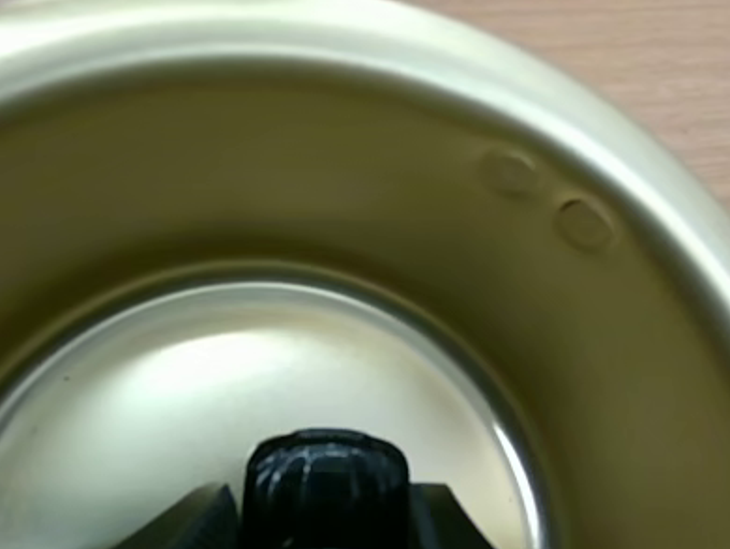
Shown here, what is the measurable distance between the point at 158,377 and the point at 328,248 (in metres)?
0.042

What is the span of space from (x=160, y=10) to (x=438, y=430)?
99mm

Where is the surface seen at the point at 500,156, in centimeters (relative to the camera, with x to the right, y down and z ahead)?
(2.1, -1.8, 11.0)

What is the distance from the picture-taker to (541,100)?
0.346ft

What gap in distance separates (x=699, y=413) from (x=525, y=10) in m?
0.132

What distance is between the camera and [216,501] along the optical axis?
10.9 centimetres

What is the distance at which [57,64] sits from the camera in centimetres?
9.3

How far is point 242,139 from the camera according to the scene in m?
0.114

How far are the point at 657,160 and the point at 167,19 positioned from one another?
72 millimetres

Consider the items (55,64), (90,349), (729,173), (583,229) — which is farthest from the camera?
(729,173)

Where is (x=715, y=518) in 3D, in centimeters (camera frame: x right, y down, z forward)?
(5.6, 3.9, 11.1)

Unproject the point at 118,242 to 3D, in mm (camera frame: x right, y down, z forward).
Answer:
(-43, -5, 130)

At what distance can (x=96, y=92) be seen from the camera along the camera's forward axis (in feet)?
0.317

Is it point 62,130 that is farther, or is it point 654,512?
point 654,512

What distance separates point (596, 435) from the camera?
13.5 cm

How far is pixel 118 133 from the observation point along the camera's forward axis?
10.5cm

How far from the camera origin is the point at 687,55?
0.699 ft

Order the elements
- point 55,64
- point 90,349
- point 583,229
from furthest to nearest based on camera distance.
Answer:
point 90,349 → point 583,229 → point 55,64

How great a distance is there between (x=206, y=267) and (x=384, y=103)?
58 millimetres

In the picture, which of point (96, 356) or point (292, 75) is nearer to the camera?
point (292, 75)

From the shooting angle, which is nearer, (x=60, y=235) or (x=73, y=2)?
(x=73, y=2)

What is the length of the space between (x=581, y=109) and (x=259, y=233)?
0.065 m

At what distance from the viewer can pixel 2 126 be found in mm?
93
